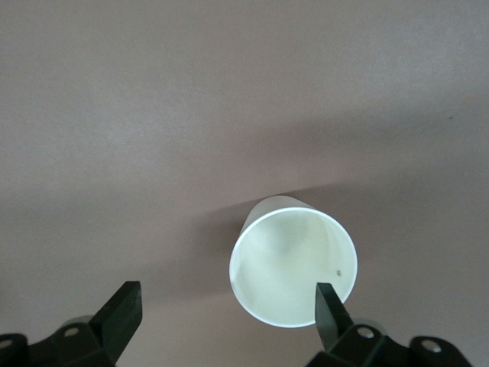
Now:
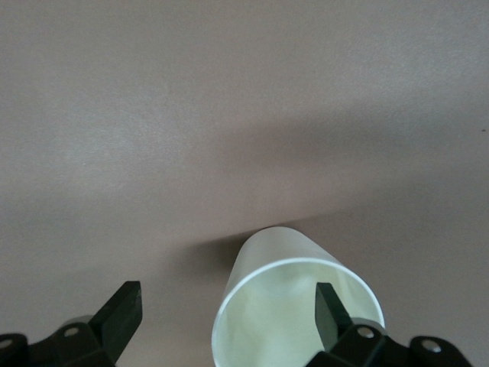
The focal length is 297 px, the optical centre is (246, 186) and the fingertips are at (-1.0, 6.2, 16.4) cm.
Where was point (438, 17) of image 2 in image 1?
[413, 24]
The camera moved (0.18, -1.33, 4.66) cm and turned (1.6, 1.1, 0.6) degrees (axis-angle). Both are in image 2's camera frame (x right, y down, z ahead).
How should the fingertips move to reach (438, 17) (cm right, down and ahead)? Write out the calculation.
Match in image 1: (413, 24)
Lens distortion: small
With the camera's turn undone = (413, 24) rotated by (-1.6, -1.1, -0.6) degrees = (402, 35)
Disparity in x = 402 − 438 = -36 px
Pixels from centre = 402 − 246 = 156 px
Depth = (focal length × move right − pixels from centre × move ahead) ÷ disparity = (297 × 0.18 − 156 × 4.66) ÷ (-36) = (53.46 − 726.96) ÷ (-36) = -673.5 ÷ (-36) = 18.7 cm
Right of the camera ≈ 12.2 cm
Down from the camera ≈ -10.8 cm
Offset = (right, down, depth) − fingertips = (12.2, -10.8, 18.7) − (-1.0, 6.2, 16.4) = (13.2, -17.0, 2.3) cm
Between the fingers? no
